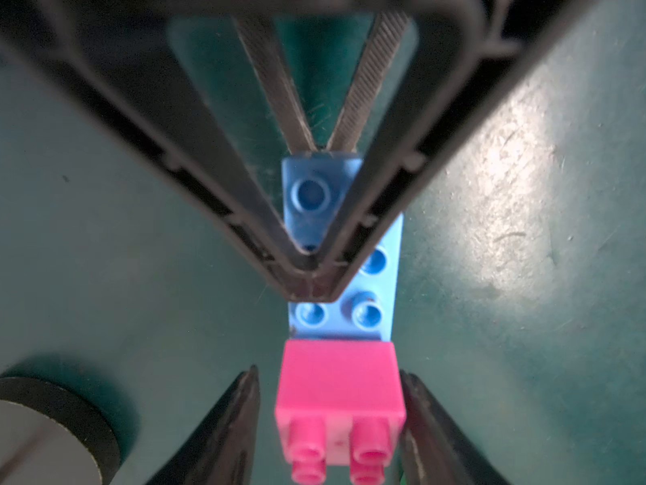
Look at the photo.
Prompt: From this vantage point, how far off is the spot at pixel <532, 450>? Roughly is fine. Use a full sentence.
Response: The spot at pixel <532, 450> appears at a camera distance of 0.20 m.

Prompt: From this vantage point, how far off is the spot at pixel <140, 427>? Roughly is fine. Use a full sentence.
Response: The spot at pixel <140, 427> appears at a camera distance of 0.21 m.

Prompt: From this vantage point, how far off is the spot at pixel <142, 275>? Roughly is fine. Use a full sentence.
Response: The spot at pixel <142, 275> appears at a camera distance of 0.17 m.

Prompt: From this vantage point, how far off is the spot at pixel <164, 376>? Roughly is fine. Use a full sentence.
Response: The spot at pixel <164, 376> appears at a camera distance of 0.19 m.

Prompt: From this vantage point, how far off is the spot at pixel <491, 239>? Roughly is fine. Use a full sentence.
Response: The spot at pixel <491, 239> appears at a camera distance of 0.15 m.

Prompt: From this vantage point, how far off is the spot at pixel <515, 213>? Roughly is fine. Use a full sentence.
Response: The spot at pixel <515, 213> appears at a camera distance of 0.14 m.

